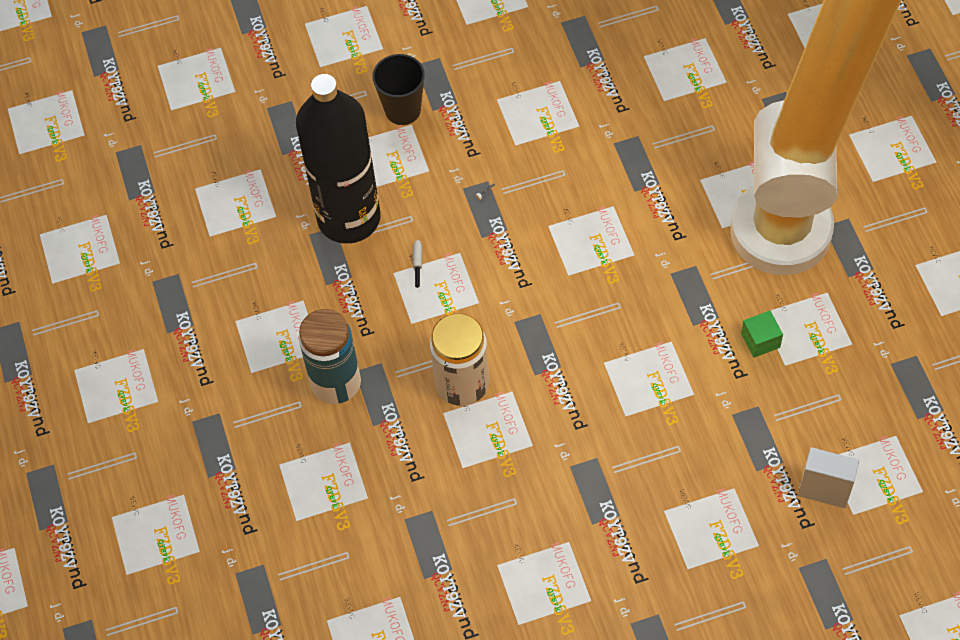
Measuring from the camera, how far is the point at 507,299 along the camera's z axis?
8.338ft

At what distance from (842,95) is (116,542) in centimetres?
104.7

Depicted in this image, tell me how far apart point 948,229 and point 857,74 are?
45.7 cm

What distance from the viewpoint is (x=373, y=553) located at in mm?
2379

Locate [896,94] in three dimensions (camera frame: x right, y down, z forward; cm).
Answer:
(58.3, -31.6, 267.2)

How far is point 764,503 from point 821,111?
49.8cm

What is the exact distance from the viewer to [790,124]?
2.304m

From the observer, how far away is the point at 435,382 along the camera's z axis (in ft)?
8.059

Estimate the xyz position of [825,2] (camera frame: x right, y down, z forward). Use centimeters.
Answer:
(38.5, -35.4, 212.6)

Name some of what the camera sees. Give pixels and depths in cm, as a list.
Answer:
- plug [417,261]: 256.0 cm
- bottle [338,163]: 241.6 cm

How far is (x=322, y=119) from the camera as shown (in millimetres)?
2363

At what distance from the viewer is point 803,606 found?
232.5 centimetres

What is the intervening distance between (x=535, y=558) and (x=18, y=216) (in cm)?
87.2

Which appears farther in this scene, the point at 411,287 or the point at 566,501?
the point at 411,287

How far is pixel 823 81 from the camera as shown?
2203 mm

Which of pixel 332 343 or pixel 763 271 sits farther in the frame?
pixel 763 271

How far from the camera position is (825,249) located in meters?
2.532
